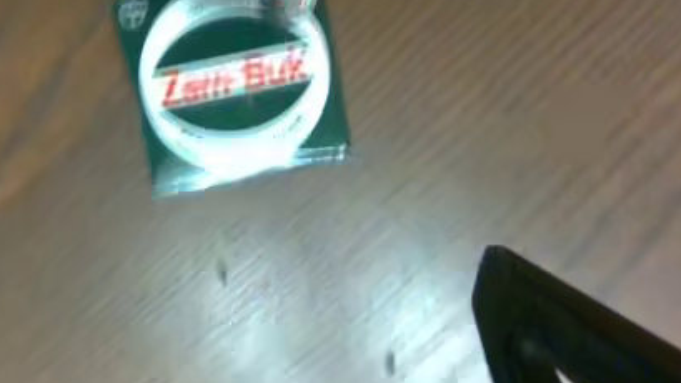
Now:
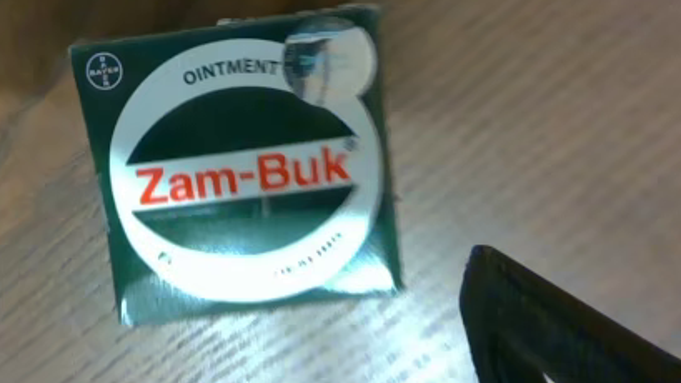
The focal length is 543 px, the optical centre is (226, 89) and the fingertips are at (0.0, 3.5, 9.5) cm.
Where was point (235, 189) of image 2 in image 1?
[229, 86]
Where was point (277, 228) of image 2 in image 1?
[258, 112]
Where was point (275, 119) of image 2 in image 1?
[254, 34]
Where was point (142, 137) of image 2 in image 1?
[163, 53]
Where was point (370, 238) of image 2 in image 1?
[324, 118]
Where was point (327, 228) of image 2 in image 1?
[292, 110]
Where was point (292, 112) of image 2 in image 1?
[265, 28]
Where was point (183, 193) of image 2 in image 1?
[192, 94]
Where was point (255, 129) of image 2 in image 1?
[240, 42]
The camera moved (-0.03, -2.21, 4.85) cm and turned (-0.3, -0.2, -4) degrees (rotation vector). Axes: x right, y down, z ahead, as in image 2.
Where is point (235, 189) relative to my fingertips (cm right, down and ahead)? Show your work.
Same point in image 1: (229, 86)
Lens distortion: small
Without the rotation = (229, 86) rotated by (0.3, 0.2, 4) degrees = (231, 83)
Parallax in y = 83 - 189 = -106 px
Pixels from centre = 83 - 89 = -6 px
Depth = (focal length * move down - pixels from centre * move ahead) / parallax = (543 * (-2.21) - (-6) * 4.85) / (-106) = (-1200.03 - (-29.1)) / (-106) = -1170.93 / (-106) = 11.0 cm
Right of the camera = (x - centre x) * depth / focal length = (235 - 226) * 11.0 / 543 = 0.2 cm
Down from the camera = (y - centre y) * depth / focal length = (189 - 89) * 11.0 / 543 = 2.0 cm
Offset = (right, down, depth) - fingertips = (0.2, 2.0, 11.0) - (0.0, 3.5, 9.5) = (0.2, -1.5, 1.5) cm
Between the fingers? no
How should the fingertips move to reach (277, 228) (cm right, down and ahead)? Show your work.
Same point in image 1: (258, 112)
Lens distortion: small
Without the rotation = (258, 112) rotated by (0.3, 0.2, 4) degrees = (258, 111)
Parallax in y = 111 - 228 = -117 px
Pixels from centre = 111 - 89 = 22 px
Depth = (focal length * move down - pixels from centre * move ahead) / parallax = (543 * (-2.21) - 22 * 4.85) / (-117) = (-1200.03 - 106.7) / (-117) = -1306.73 / (-117) = 11.2 cm
Right of the camera = (x - centre x) * depth / focal length = (277 - 226) * 11.2 / 543 = 1.1 cm
Down from the camera = (y - centre y) * depth / focal length = (228 - 89) * 11.2 / 543 = 2.9 cm
Offset = (right, down, depth) - fingertips = (1.1, 2.9, 11.2) - (0.0, 3.5, 9.5) = (1.1, -0.6, 1.7) cm
Between the fingers? no
